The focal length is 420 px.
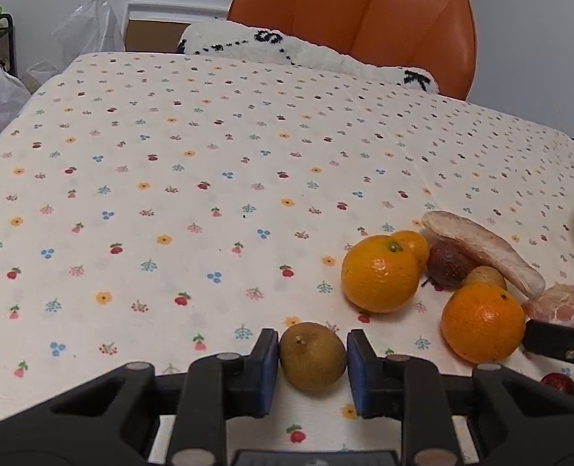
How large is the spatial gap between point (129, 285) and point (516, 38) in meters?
1.550

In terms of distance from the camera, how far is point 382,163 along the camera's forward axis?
319mm

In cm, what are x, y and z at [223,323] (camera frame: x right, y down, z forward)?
(-2.9, 4.0, 18.1)

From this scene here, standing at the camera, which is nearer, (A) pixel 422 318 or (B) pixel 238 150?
(A) pixel 422 318

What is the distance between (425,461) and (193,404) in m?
0.048

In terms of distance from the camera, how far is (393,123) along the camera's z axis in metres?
0.384

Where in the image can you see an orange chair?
[364, 14]

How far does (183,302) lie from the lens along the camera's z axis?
0.184m

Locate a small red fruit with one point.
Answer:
(558,381)

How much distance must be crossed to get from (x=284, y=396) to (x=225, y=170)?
0.157 m

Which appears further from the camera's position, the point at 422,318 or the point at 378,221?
the point at 378,221

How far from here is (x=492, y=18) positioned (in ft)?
4.367

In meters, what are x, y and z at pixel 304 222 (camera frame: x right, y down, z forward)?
(0.010, -0.006, 0.244)

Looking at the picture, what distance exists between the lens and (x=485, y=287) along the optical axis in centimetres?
18.2

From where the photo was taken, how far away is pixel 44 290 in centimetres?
16.9

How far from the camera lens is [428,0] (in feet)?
2.179

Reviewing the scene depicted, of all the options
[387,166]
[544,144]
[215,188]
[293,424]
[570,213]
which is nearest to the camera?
[293,424]

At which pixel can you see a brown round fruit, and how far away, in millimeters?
[311,356], 148 millimeters

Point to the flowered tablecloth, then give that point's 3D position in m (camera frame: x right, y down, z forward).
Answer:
(164,181), at (-0.076, -0.032, 0.247)

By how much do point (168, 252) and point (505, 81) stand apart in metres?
1.490

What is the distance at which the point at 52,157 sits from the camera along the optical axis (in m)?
0.241
